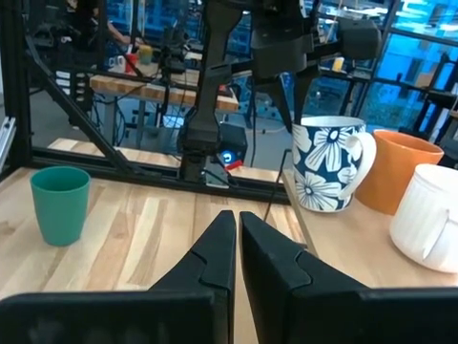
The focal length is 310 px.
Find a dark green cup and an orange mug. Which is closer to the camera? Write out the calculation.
Dark green cup: at (61, 182), depth ≈ 47.3 cm
Orange mug: at (405, 152), depth ≈ 38.0 cm
Comparison: 38.0 < 47.3
Closer: orange mug
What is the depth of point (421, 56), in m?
4.360
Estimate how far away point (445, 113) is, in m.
3.667
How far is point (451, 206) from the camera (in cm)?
27.6
